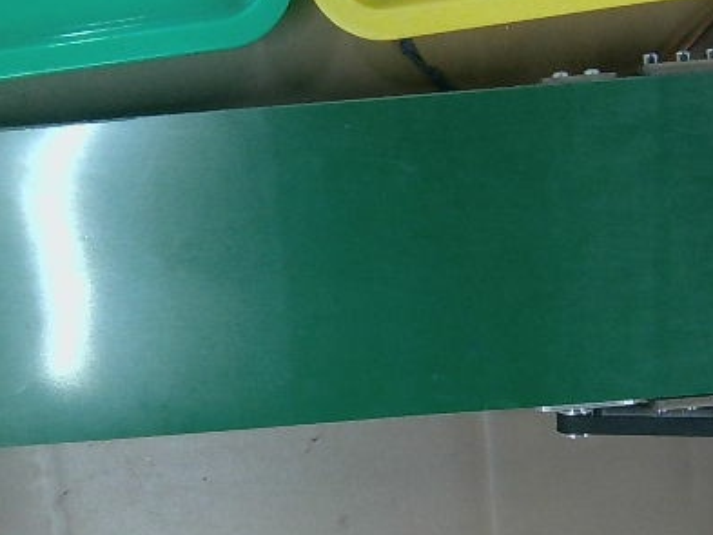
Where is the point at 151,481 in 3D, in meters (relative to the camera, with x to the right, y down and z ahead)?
(-0.116, 0.122, 0.486)

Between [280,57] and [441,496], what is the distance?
25.7 centimetres

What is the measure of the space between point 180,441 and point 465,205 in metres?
0.220

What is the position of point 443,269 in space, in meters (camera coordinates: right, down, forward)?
(0.040, 0.001, 0.385)

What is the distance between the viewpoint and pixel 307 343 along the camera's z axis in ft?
1.296

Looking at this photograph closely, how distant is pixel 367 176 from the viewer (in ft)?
1.255

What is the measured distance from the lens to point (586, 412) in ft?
1.334

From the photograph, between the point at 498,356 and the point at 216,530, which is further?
the point at 216,530

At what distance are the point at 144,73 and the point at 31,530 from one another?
267 millimetres

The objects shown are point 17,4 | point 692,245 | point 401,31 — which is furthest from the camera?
point 17,4

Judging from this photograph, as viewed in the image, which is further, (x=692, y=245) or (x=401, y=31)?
(x=401, y=31)

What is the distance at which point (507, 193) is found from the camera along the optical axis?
1.241 ft

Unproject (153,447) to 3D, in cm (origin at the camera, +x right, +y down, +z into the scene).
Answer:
(-11.4, 10.2, 48.3)

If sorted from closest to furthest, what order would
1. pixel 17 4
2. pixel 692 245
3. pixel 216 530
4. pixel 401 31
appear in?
pixel 692 245, pixel 401 31, pixel 17 4, pixel 216 530

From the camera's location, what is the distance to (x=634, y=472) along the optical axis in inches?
18.26

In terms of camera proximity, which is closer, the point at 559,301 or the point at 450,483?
the point at 559,301

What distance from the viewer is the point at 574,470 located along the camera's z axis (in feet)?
1.530

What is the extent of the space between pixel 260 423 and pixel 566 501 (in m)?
0.190

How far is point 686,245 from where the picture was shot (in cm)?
37.5

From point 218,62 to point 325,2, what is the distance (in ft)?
0.233

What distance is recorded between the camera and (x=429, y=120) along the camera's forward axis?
37.6cm

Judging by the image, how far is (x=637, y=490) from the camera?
465 millimetres

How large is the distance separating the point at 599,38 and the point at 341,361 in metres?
0.215
